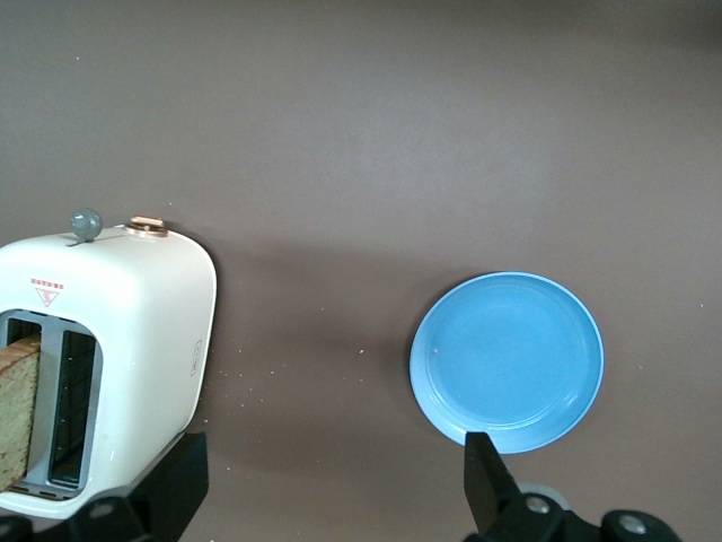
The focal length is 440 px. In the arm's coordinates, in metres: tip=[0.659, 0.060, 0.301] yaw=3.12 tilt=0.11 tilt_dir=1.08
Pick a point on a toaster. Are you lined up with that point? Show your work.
Toaster: at (119, 304)
Spot straight below the gripper: (370, 279)
Offset right in the picture ≈ -0.174 m
Offset up in the picture ≈ 0.015 m (measured parallel to the ground, though from here the point appears below the landing spot)
Picture right, in the arm's axes = (cos(yaw), sin(yaw)) = (cos(3.12), sin(3.12)) = (-1.000, 0.022)
Picture up, in the arm's axes = (-sin(yaw), cos(yaw)) = (-0.022, -1.000)
Move = offset right × picture right + offset up × picture up = -0.174 × (-1.000, 0.022) + 0.015 × (-0.022, -1.000) = (0.174, -0.019) m
Goal = tip + move = (0.659, 0.060) + (0.174, -0.019) = (0.833, 0.041) m
Distance to move = √(0.174² + (-0.019)²) = 0.175 m
Lined up (within 0.02 m)? 0.175 ≥ 0.02, so no
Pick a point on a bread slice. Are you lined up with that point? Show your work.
Bread slice: at (20, 356)
Spot straight below the gripper: (370, 279)
Offset right in the picture ≈ -0.247 m
Offset up in the picture ≈ -0.021 m
Picture right, in the arm's axes = (cos(yaw), sin(yaw)) = (cos(3.12), sin(3.12)) = (-1.000, 0.022)
Picture up, in the arm's axes = (-sin(yaw), cos(yaw)) = (-0.022, -1.000)
Move = offset right × picture right + offset up × picture up = -0.247 × (-1.000, 0.022) + (-0.021) × (-0.022, -1.000) = (0.247, 0.016) m
Goal = tip + move = (0.659, 0.060) + (0.247, 0.016) = (0.906, 0.076) m
Distance to move = √(0.247² + 0.016²) = 0.248 m
Lined up (within 0.02 m)? 0.248 ≥ 0.02, so no
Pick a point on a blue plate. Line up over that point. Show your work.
Blue plate: at (508, 355)
Spot straight below the gripper: (370, 279)
Offset right in the picture ≈ 0.148 m
Offset up in the picture ≈ -0.084 m
Picture right, in the arm's axes = (cos(yaw), sin(yaw)) = (cos(3.12), sin(3.12)) = (-1.000, 0.022)
Picture up, in the arm's axes = (-sin(yaw), cos(yaw)) = (-0.022, -1.000)
Move = offset right × picture right + offset up × picture up = 0.148 × (-1.000, 0.022) + (-0.084) × (-0.022, -1.000) = (-0.146, 0.087) m
Goal = tip + move = (0.659, 0.060) + (-0.146, 0.087) = (0.513, 0.147) m
Distance to move = √((-0.146)² + 0.087²) = 0.170 m
Lined up to begin with (within 0.02 m)? 0.170 ≥ 0.02, so no
